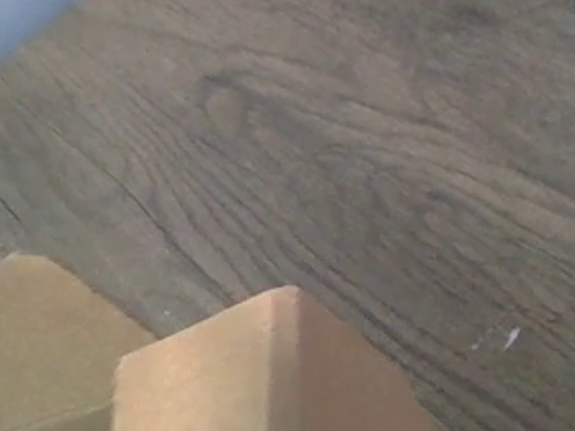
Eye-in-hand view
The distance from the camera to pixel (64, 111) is 60.9 cm.
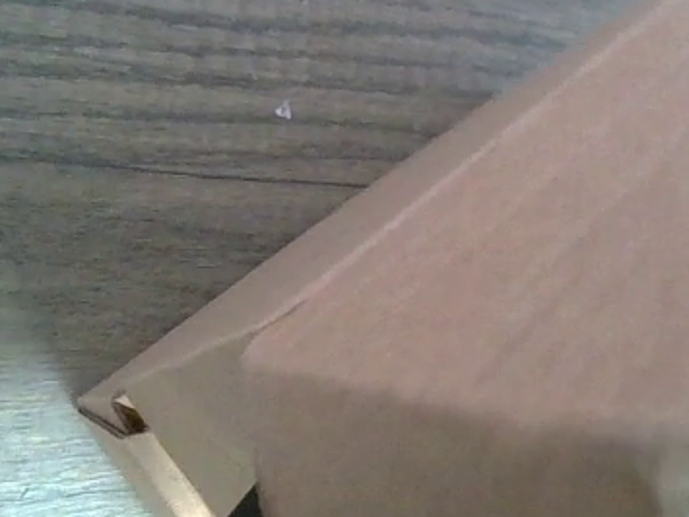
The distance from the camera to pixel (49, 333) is 19.8 cm.
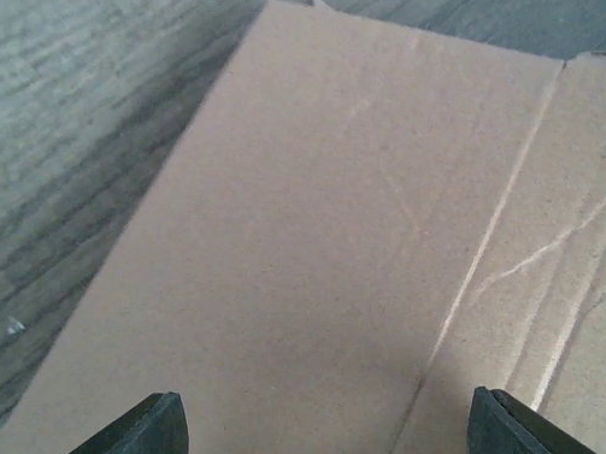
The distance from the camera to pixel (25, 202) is 17.5 cm.
